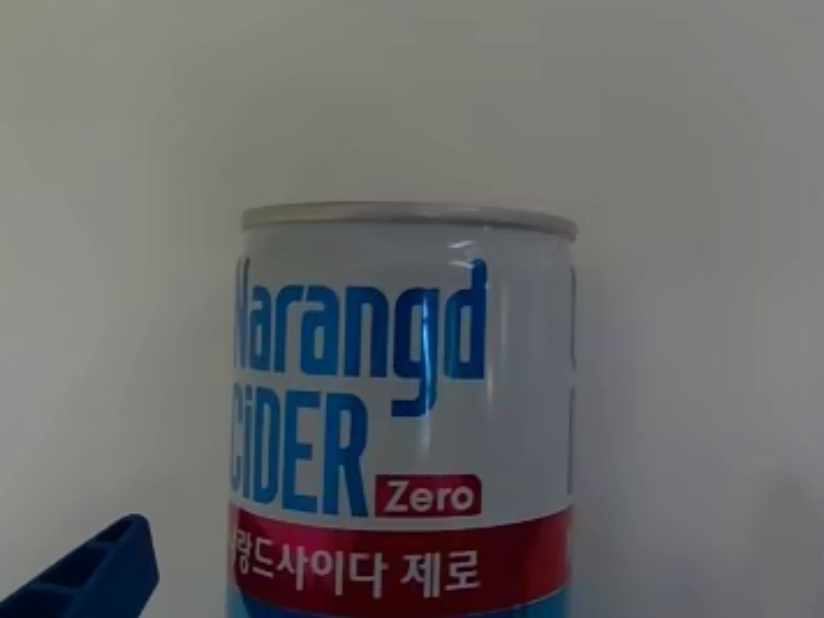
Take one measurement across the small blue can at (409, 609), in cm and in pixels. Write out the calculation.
Physical size ≈ 4.8 cm
Edge pixels: (227, 605), (564, 614)
Apparent size = √((564 − 227)² + (614 − 605)²) = 337 px
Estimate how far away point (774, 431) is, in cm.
15.7
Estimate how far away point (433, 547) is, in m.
0.118
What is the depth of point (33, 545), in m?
0.179
